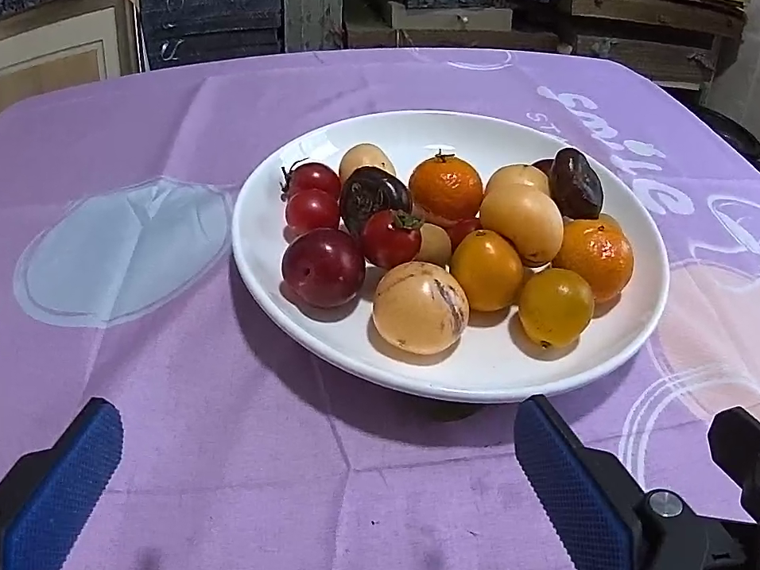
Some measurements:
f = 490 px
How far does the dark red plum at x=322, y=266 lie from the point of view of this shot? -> Estimated at 9.3 inches.
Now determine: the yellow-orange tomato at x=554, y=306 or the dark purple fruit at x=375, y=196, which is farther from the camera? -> The dark purple fruit is deeper.
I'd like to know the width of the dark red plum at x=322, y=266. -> 1.6 inches, roughly.
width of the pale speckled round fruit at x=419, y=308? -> 1.8 inches, roughly.
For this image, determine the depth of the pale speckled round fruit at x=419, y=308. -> That's 8.4 inches.
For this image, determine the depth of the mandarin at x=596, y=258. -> Its depth is about 8.9 inches.
